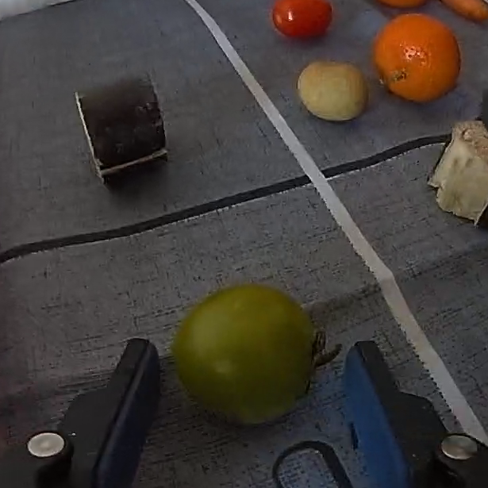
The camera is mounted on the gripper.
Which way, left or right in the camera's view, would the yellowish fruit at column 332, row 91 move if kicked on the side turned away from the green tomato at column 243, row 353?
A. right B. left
B
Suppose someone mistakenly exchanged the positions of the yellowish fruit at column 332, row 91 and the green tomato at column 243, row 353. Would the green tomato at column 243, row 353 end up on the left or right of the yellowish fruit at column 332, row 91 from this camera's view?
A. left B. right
B
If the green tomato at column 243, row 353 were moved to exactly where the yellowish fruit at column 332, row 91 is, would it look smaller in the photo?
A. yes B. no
A
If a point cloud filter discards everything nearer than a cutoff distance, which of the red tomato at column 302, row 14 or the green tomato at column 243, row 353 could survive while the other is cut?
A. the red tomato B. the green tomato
A
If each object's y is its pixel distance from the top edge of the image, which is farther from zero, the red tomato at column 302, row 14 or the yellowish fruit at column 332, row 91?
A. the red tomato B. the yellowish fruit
B
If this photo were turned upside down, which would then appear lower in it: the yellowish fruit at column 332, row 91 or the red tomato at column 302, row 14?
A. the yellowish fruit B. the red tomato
B
